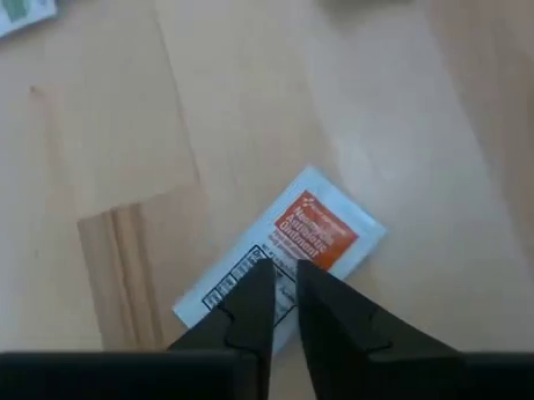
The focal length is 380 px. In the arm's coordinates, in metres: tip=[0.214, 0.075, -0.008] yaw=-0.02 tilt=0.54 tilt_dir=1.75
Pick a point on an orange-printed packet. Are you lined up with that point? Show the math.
Orange-printed packet: at (314, 227)
Spot straight below the gripper: (287, 270)
Error right in the image ≈ 0.009 m
Error up in the image ≈ 0.014 m
Image right, in the arm's axes = (cos(yaw), sin(yaw)) = (cos(-0.02), sin(-0.02)) = (1.000, -0.020)
Image up, in the arm's axes = (-sin(yaw), cos(yaw)) = (0.020, 1.000)
Move = error right × image right + error up × image up = 0.009 × (1.000, -0.020) + 0.014 × (0.020, 1.000) = (0.009, 0.014) m
New position = tip + move = (0.214, 0.075) + (0.009, 0.014) = (0.223, 0.089) m
Distance to move = √(0.009² + 0.014²) = 0.017 m
Lined up (within 0.02 m)? 0.017 < 0.02, so yes
